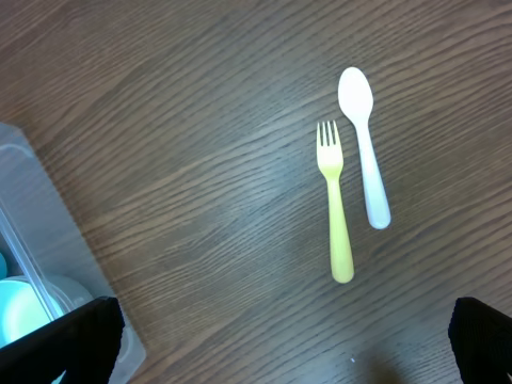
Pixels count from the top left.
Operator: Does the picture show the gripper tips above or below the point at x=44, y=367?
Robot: The gripper tips appear above the point at x=44, y=367 in the picture.
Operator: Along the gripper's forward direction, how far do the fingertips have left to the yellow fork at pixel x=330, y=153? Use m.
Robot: The yellow fork at pixel x=330, y=153 is 0.259m ahead.
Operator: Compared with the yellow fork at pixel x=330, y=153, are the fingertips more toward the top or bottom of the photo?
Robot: The fingertips are closer to the bottom edge than the yellow fork at pixel x=330, y=153.
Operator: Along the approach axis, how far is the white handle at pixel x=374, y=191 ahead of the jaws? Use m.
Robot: Around 0.239m forward.
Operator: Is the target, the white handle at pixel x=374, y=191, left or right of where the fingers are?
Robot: The answer is right.
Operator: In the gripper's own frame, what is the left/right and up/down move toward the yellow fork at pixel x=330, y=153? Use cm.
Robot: Shift 4.8cm right and 3.9cm down.
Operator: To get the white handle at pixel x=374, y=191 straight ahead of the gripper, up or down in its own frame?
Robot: Move down.
